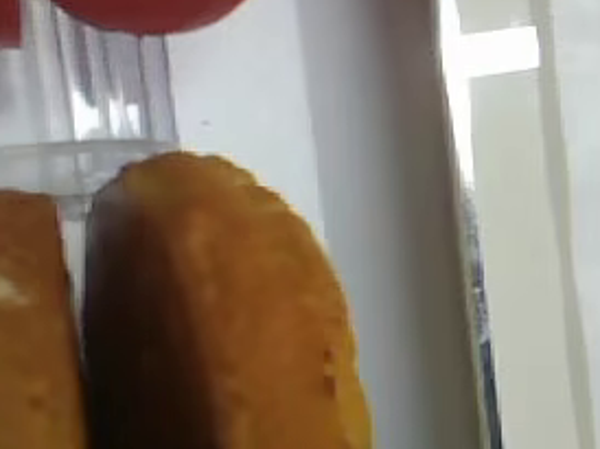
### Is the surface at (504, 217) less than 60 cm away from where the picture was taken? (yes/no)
Yes.

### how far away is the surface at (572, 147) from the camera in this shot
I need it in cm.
24 cm, roughly.

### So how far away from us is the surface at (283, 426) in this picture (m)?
The depth is 0.11 m.

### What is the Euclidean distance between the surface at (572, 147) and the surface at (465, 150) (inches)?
They're about 1 in apart.

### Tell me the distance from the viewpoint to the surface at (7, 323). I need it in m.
Close to 0.12 m.

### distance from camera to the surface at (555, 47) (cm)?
The camera is 24 cm from the surface at (555, 47).

